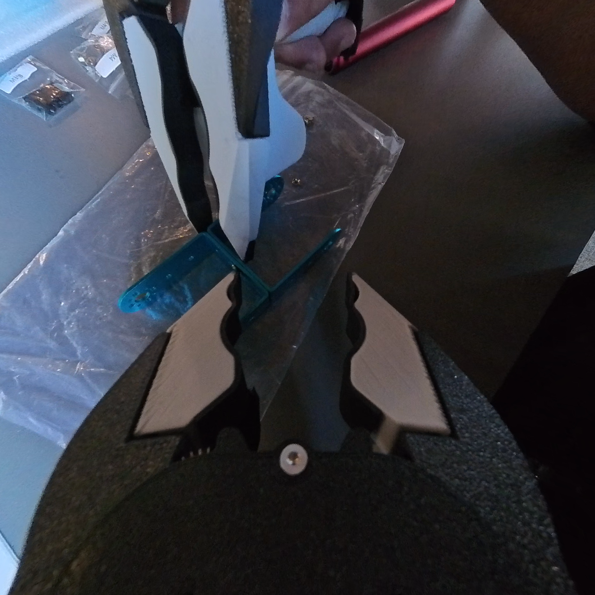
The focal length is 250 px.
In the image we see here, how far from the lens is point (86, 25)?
217mm

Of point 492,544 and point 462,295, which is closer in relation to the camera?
point 492,544

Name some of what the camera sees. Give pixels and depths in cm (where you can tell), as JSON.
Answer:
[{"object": "dark worktop", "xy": [451, 161], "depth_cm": 20.7}, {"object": "red tube", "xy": [396, 30], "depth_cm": 23.0}, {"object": "U-shaped bracket", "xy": [206, 277], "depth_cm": 16.6}, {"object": "table", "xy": [467, 193], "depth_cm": 20.0}, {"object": "plastic bag", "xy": [347, 180], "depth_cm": 19.5}, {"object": "large clear plastic sheet", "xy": [80, 306]}]

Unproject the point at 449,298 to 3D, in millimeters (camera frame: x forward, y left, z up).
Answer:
(175, -107, -1)

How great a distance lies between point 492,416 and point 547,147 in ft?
0.921

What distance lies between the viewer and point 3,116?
0.613ft

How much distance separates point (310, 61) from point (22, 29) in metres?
0.259

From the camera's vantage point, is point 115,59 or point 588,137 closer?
point 115,59

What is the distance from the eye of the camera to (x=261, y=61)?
82mm

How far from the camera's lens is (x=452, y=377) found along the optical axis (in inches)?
2.91

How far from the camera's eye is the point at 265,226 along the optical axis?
0.588 ft

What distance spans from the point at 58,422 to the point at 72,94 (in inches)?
9.49

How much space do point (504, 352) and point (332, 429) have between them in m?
0.127

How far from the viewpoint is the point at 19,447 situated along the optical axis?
13.3cm

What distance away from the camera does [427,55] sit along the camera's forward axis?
0.240m

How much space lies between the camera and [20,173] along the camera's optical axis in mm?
176

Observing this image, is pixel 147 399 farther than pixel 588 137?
No

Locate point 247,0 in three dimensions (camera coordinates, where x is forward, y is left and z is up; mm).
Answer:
(71, 14, 85)
